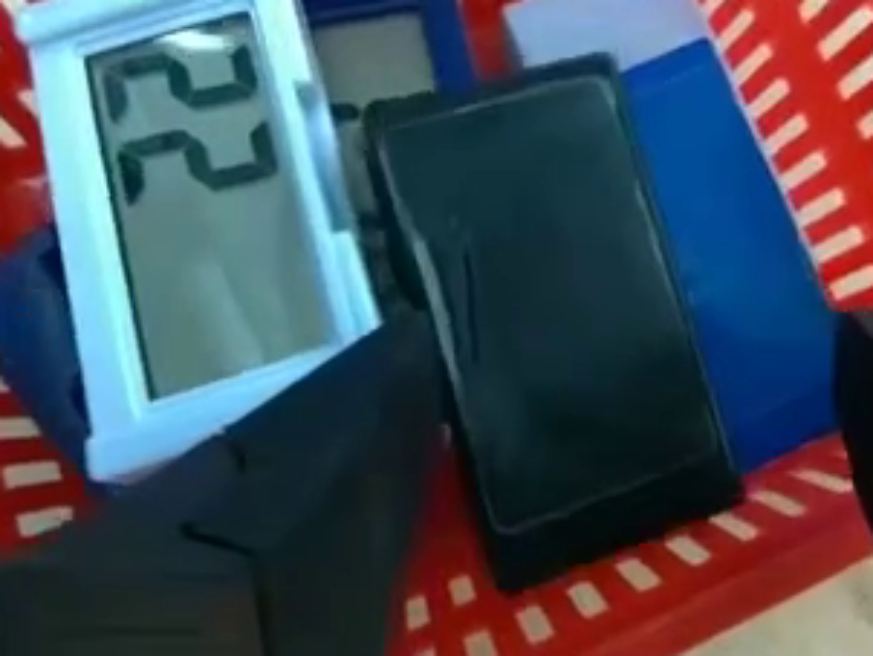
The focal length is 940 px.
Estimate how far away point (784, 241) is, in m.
0.147
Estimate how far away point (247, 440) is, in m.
0.073
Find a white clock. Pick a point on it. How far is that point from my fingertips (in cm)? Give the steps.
Where the fingertips would meet: pixel (655, 359), depth ≈ 10.9 cm
White clock: pixel (195, 209), depth ≈ 11.9 cm
Ahead = object depth - fingertip depth = 11.9 - 10.9 = 1.0 cm
Right of the fingertips ≈ -5.7 cm
Down from the fingertips ≈ -1.7 cm
Distance = sqrt(ahead^2 + right^2 + down^2) = sqrt(1.0^2 + (-5.7)^2 + (-1.7)^2) = 6.0 cm
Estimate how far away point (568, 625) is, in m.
0.109
